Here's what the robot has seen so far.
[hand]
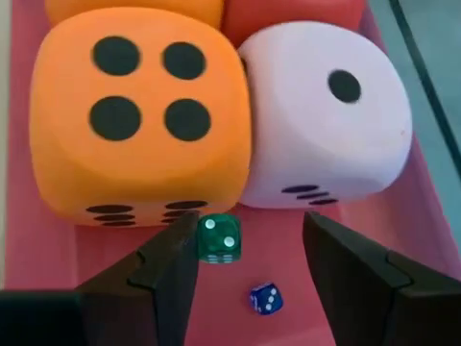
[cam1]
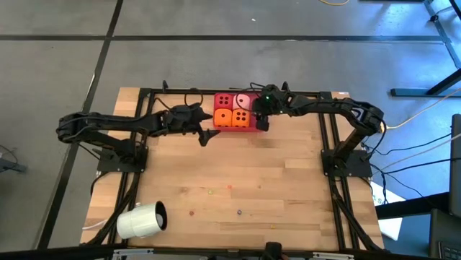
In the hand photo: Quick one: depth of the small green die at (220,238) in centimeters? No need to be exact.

The depth of the small green die at (220,238) is 10cm.

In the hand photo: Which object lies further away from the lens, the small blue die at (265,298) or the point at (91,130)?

Between the small blue die at (265,298) and the point at (91,130), the one lying at greater depth is the small blue die at (265,298).

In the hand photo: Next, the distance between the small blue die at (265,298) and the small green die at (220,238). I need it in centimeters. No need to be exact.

The Euclidean distance from the small blue die at (265,298) to the small green die at (220,238) measures 9cm.

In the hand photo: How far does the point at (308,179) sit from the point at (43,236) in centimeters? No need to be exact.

The point at (308,179) lies at a distance from the point at (43,236) of about 14cm.

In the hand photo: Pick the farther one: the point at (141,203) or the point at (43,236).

Ranking the point at (141,203) and the point at (43,236) by depth, the farther comes out as the point at (43,236).

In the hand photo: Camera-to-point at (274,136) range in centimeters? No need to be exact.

The camera sees the point at (274,136) at a depth of 13cm.

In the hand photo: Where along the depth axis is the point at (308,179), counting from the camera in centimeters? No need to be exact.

The scene depth at the point at (308,179) is 14cm.

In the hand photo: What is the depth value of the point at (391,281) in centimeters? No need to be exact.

The point at (391,281) appears at a camera distance of 6cm.

